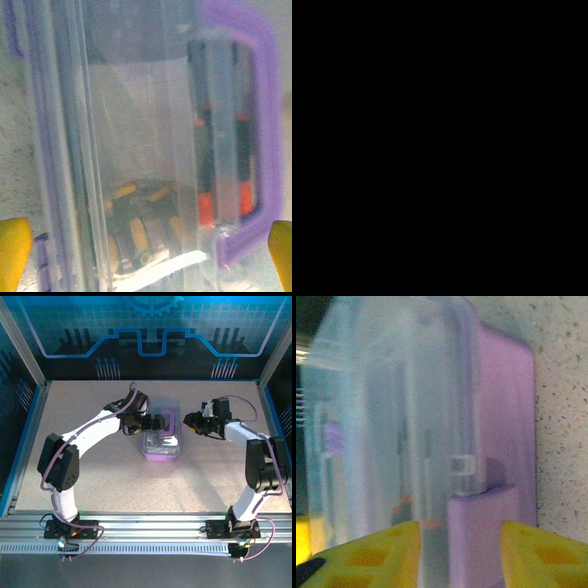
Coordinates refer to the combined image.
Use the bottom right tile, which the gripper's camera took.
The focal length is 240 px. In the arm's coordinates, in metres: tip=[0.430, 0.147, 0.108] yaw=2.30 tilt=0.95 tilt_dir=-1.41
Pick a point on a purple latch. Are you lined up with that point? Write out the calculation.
Purple latch: at (480, 521)
Spot straight below the gripper: (574, 495)
Offset right in the image ≈ -0.011 m
Offset up in the image ≈ -0.003 m
Image right, in the arm's axes = (cos(yaw), sin(yaw)) = (cos(2.30), sin(2.30)) = (-0.666, 0.746)
Image up, in the arm's axes = (-sin(yaw), cos(yaw)) = (-0.746, -0.666)
Move = offset right × image right + offset up × image up = -0.011 × (-0.666, 0.746) + (-0.003) × (-0.746, -0.666) = (0.010, -0.006) m
Goal = tip + move = (0.430, 0.147) + (0.010, -0.006) = (0.440, 0.141) m
Distance to move = √(0.010² + (-0.006)²) = 0.012 m
Lined up (within 0.02 m)? 0.012 < 0.02, so yes
